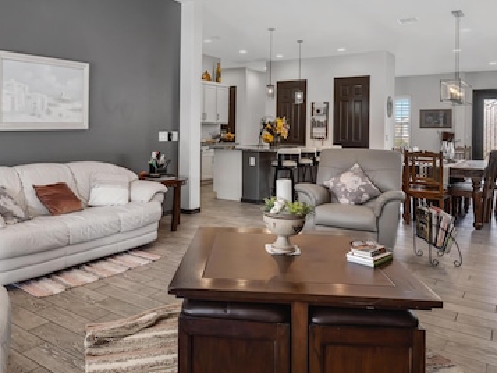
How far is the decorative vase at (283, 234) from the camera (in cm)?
206.8
